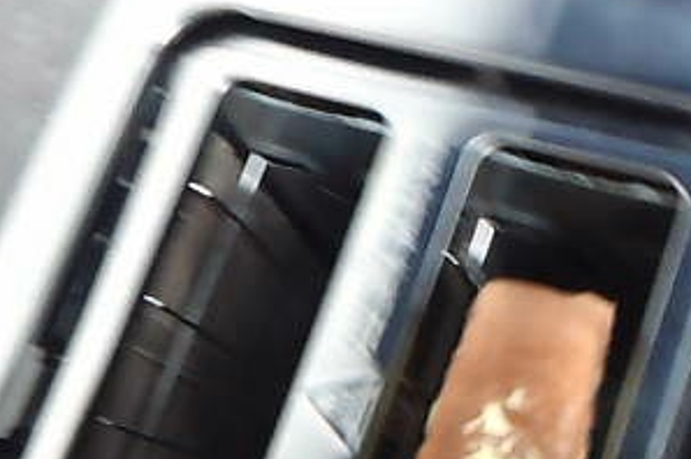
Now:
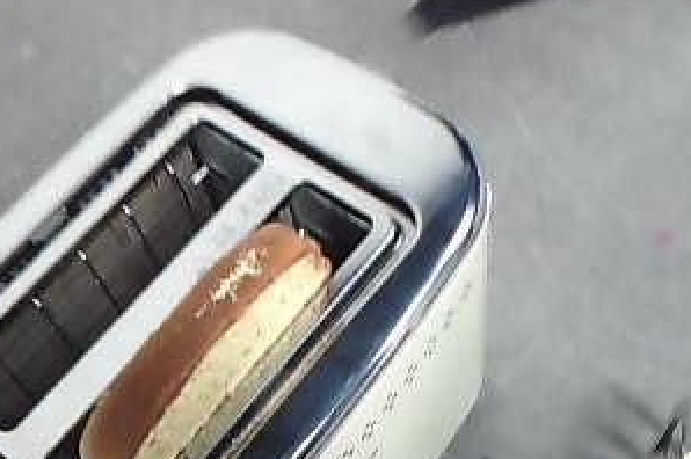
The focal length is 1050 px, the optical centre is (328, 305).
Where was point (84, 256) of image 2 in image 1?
[110, 420]
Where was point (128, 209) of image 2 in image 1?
[157, 299]
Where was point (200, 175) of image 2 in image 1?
[253, 173]
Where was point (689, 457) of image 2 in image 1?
out of view
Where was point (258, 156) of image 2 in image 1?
[373, 119]
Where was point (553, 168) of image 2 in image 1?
out of view
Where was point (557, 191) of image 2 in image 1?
out of view
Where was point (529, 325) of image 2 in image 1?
out of view
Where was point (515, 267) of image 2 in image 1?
out of view
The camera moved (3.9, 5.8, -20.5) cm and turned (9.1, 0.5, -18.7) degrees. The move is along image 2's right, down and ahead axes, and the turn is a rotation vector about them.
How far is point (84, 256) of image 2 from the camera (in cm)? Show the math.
In image 1: (110, 420)
Lens distortion: small
With the camera's turn undone = (110, 420) rotated by (-9.1, -0.5, 18.7) degrees = (41, 510)
Disparity in y = 510 - 256 = 254 px
Pixels from centre = 510 - 305 = 205 px
Depth = (focal length * move down - pixels from centre * move ahead) / disparity = (1050 * 5.8 - 205 * (-20.5)) / 254 = (6090 - (-4202.5)) / 254 = 10292.5 / 254 = 40.5 cm
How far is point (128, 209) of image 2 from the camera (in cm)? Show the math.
In image 1: (157, 299)
Lens distortion: small
With the camera's turn undone = (157, 299) rotated by (-9.1, -0.5, 18.7) degrees = (130, 407)
Disparity in y = 407 - 209 = 198 px
Pixels from centre = 407 - 305 = 102 px
Depth = (focal length * move down - pixels from centre * move ahead) / disparity = (1050 * 5.8 - 102 * (-20.5)) / 198 = (6090 - (-2091)) / 198 = 8181 / 198 = 41.3 cm
